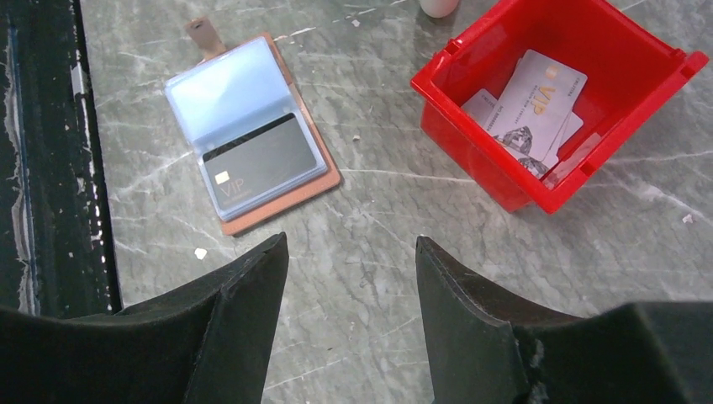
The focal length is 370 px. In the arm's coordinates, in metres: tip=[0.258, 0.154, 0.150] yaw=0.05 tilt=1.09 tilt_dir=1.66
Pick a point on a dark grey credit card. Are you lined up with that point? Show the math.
Dark grey credit card: pixel (261, 164)
Going straight down, the gripper lands at: (369, 263)
Offset right in the picture ≈ -0.087 m
Offset up in the picture ≈ 0.078 m
Picture right, in the arm's axes = (cos(yaw), sin(yaw)) = (cos(0.05), sin(0.05)) = (0.999, 0.050)
Picture up, in the arm's axes = (-sin(yaw), cos(yaw)) = (-0.050, 0.999)
Move = offset right × picture right + offset up × picture up = -0.087 × (0.999, 0.050) + 0.078 × (-0.050, 0.999) = (-0.091, 0.074) m
New position = tip + move = (0.258, 0.154) + (-0.091, 0.074) = (0.167, 0.228) m
Distance to move = √((-0.091)² + 0.074²) = 0.117 m
Lined up (within 0.02 m)? 0.117 ≥ 0.02, so no
